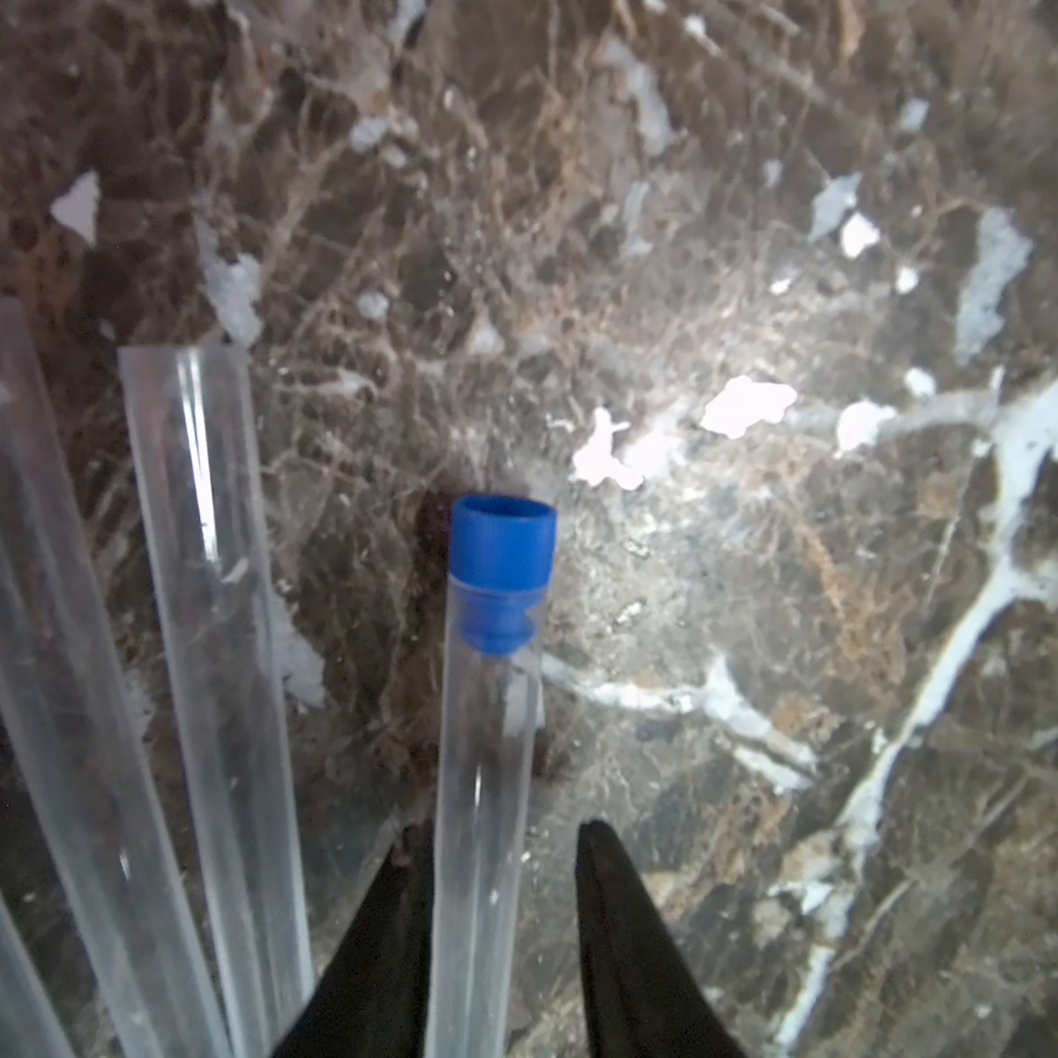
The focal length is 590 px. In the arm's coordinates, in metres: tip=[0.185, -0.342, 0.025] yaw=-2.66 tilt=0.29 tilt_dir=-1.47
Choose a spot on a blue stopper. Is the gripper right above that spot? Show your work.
Blue stopper: at (503, 549)
Going straight down, the gripper lands at: (493, 807)
Offset right in the image: about 0.001 m
Offset up in the image: about 0.047 m
Image right, in the arm's axes = (cos(yaw), sin(yaw)) = (cos(-2.66), sin(-2.66)) = (-0.886, -0.463)
Image up, in the arm's axes = (-sin(yaw), cos(yaw)) = (0.463, -0.886)
Move = offset right * image right + offset up * image up = 0.001 * (-0.886, -0.463) + 0.047 * (0.463, -0.886) = (0.021, -0.042) m
Target = tip + move = (0.185, -0.342) + (0.021, -0.042) = (0.206, -0.384) m
Length of the move = sqrt(0.021^2 + (-0.042)^2) = 0.047 m
Lined up (within 0.02 m)? 0.047 >= 0.02, so no
